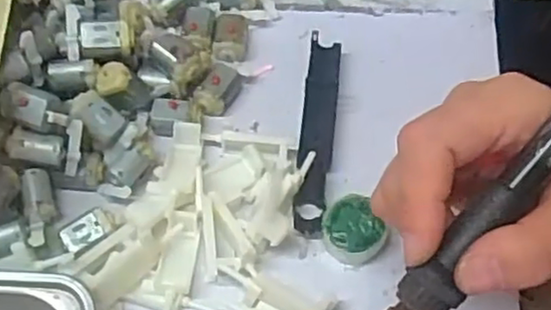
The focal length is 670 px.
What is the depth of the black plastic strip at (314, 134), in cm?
37.5
